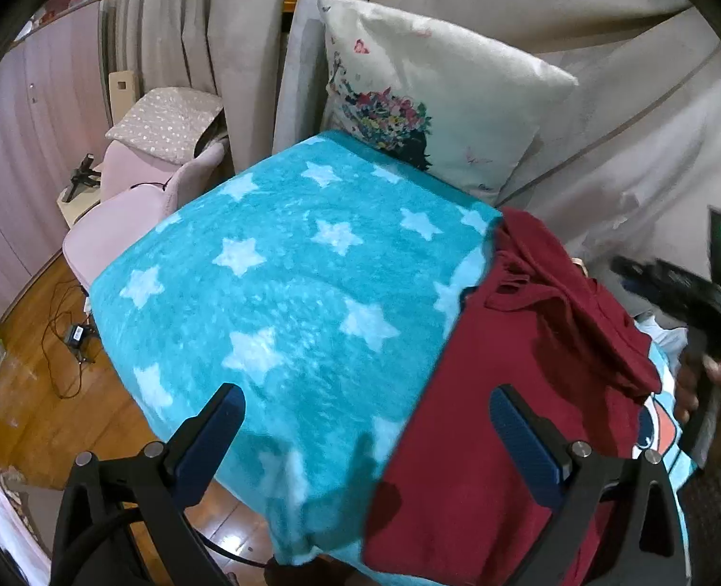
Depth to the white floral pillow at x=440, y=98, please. Roughly 30.5 centimetres.
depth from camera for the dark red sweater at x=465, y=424 Roughly 22.2 centimetres.
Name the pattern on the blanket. The blanket has a pattern of pale stars.
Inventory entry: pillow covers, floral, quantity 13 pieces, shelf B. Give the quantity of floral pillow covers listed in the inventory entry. 13 pieces
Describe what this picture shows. A robot's black grippers are over a bed with a turquoise blanket, a dark red garment and a pale pillow, with a pink chair on the wooden floor beside it.
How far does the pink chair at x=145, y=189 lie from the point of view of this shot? Roughly 74.4 centimetres.
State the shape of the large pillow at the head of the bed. The large pillow is roughly square.
